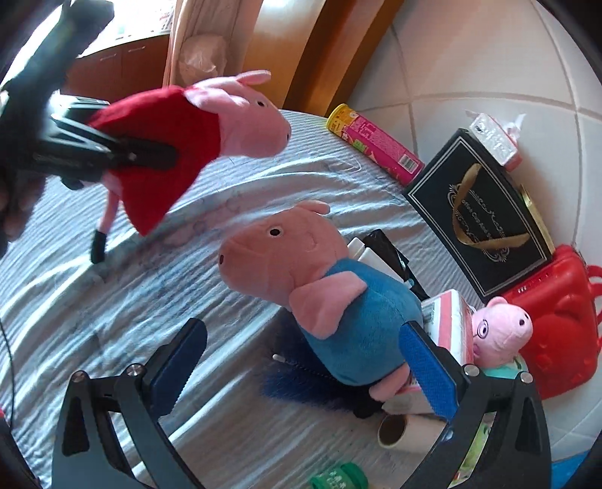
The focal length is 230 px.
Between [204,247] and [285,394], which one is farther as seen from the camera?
[204,247]

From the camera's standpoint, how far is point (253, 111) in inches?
6.28

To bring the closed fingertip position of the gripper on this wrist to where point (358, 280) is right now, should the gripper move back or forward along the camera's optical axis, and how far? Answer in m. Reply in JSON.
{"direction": "forward", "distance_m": 0.029}

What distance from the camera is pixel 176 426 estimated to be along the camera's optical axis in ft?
0.459

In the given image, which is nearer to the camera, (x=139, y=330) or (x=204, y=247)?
(x=139, y=330)

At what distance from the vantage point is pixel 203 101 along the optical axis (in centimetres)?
12.2

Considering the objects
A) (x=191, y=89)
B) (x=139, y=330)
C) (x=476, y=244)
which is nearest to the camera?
(x=191, y=89)

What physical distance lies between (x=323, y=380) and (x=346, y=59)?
0.610m

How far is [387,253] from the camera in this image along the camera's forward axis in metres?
0.272

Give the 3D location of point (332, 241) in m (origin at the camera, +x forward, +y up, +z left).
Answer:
(0.179, 0.011, -0.025)

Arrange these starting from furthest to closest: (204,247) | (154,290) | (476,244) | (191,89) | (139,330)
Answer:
1. (476,244)
2. (204,247)
3. (154,290)
4. (139,330)
5. (191,89)

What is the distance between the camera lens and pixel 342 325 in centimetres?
15.0

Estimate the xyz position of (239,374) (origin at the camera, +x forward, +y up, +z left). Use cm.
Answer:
(18.4, -10.7, 5.5)

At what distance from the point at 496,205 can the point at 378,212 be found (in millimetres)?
210

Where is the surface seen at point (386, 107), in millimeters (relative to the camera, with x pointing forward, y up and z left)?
(476, 379, -219)

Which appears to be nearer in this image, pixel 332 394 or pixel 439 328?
pixel 439 328

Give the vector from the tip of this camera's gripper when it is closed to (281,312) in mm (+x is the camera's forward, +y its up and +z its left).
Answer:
(88, -18, 19)

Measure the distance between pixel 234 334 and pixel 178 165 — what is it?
153 mm

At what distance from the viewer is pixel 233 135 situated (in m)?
0.159

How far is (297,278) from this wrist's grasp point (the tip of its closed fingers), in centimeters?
4.0

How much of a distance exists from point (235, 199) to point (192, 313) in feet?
0.478

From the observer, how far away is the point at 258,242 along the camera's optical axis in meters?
0.168

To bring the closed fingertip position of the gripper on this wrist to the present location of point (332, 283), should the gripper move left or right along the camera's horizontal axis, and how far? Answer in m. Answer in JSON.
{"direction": "right", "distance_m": 0.020}

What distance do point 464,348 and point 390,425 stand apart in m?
0.117

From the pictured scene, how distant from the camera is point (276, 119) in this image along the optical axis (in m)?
0.178

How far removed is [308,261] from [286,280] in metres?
0.021

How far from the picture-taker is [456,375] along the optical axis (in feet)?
0.210
